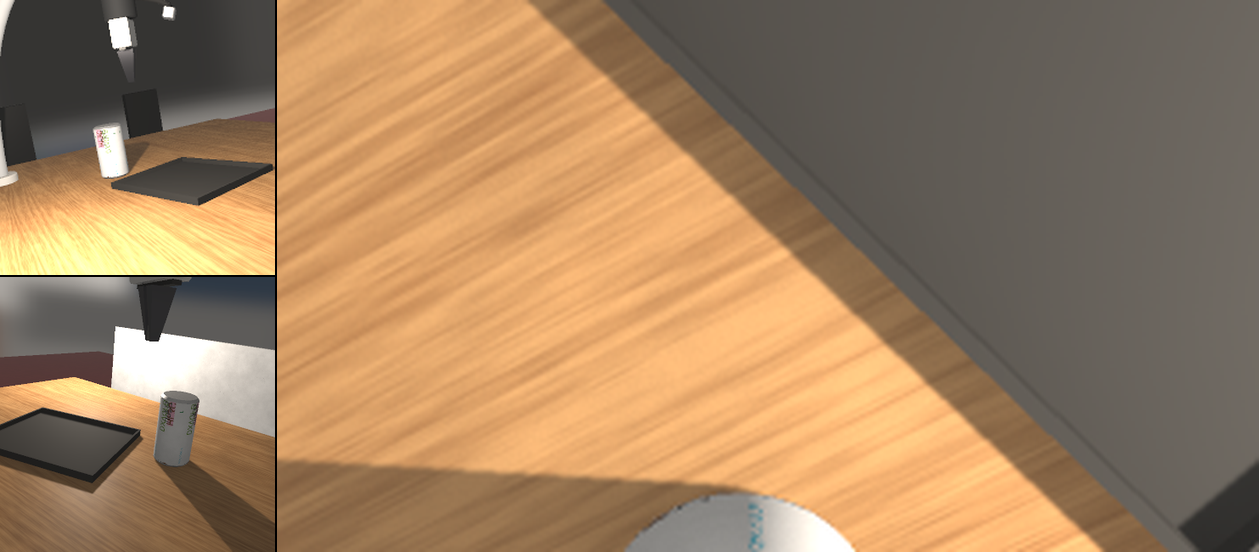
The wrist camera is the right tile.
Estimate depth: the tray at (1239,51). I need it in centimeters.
32.8
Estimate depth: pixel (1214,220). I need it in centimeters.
33.8
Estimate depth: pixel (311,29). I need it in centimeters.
32.6
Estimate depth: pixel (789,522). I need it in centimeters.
34.2
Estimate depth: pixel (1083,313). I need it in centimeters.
34.3
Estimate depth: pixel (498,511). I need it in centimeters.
35.8
